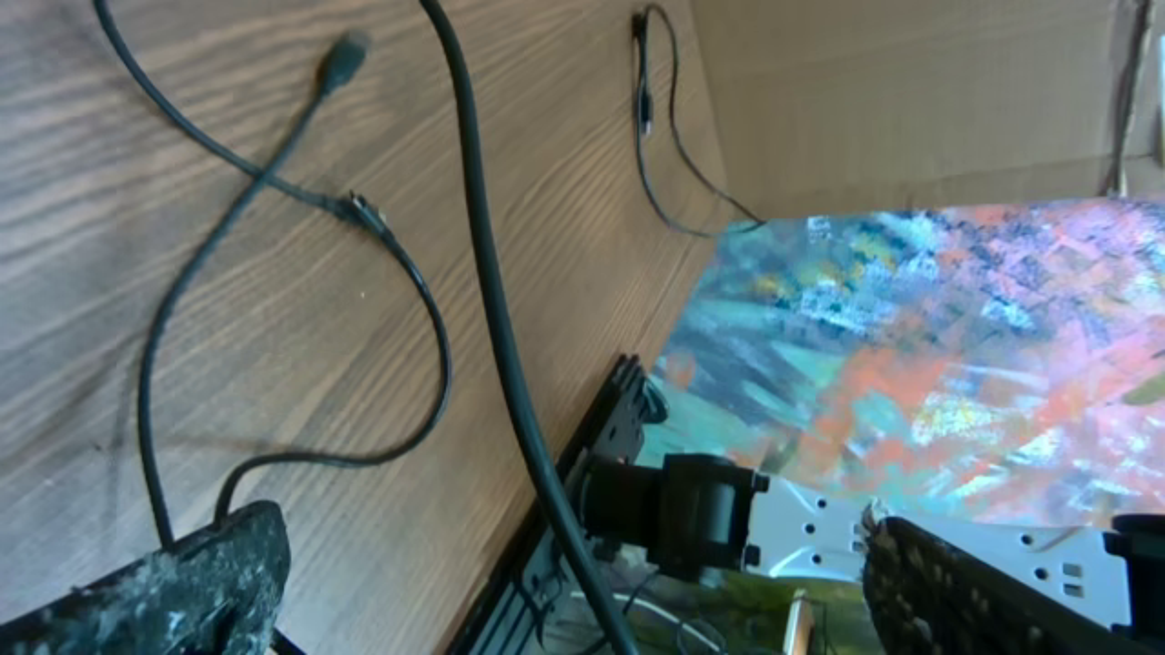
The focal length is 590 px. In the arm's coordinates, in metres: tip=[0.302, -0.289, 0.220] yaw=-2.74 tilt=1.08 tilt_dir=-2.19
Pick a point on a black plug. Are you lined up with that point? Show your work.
Black plug: at (341, 64)
Where the gripper would land, going straight down: (54, 421)
Gap right in the picture ≈ 0.115 m
Gap up in the picture ≈ 0.181 m
Picture right, in the arm's axes = (cos(yaw), sin(yaw)) = (cos(-2.74), sin(-2.74)) = (-0.920, -0.391)
Picture up, in the arm's axes = (-sin(yaw), cos(yaw)) = (0.391, -0.920)
Move = gap right · picture right + gap up · picture up = 0.115 · (-0.920, -0.391) + 0.181 · (0.391, -0.920) = (-0.035, -0.211) m
Goal = tip + move = (0.302, -0.289) + (-0.035, -0.211) = (0.267, -0.500) m
Length of the move = √((-0.035)² + (-0.211)²) = 0.214 m
Lined up (within 0.02 m)? 0.214 ≥ 0.02, so no
